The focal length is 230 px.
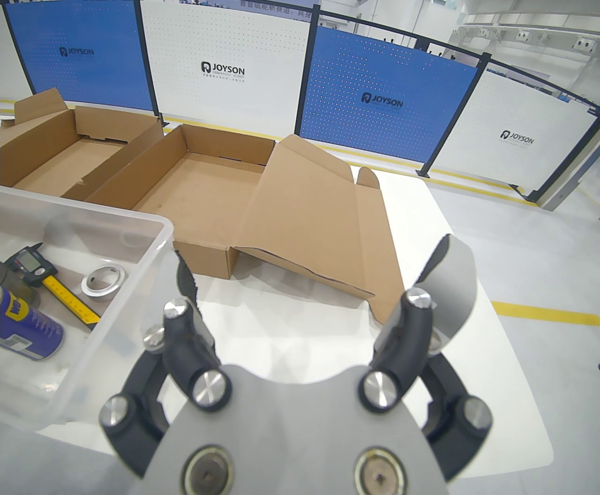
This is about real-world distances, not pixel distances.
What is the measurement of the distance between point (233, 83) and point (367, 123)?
4.455 feet

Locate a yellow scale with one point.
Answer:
(50, 281)

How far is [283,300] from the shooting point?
30.6 centimetres

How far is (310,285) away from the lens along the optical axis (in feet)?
1.076

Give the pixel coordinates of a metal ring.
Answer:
(105, 281)

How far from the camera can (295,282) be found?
1.077 ft

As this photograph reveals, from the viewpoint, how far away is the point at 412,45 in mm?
1820

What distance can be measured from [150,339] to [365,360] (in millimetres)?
260

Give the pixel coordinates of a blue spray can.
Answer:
(26, 325)

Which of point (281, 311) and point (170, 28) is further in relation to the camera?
point (170, 28)

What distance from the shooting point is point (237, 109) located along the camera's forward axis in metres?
2.257

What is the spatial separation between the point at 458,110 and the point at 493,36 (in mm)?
1076

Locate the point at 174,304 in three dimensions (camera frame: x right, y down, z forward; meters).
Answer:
(-0.046, 0.024, 0.080)

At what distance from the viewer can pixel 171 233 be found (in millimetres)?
233

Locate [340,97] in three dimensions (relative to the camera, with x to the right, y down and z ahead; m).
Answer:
(0.380, -1.323, 2.090)

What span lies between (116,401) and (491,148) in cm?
311.5

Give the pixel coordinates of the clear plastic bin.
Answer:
(139, 263)

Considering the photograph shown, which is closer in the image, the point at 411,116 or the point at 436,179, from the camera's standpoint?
the point at 411,116

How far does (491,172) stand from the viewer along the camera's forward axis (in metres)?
2.401

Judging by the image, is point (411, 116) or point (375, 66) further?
point (411, 116)

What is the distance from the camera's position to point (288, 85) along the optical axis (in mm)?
2058
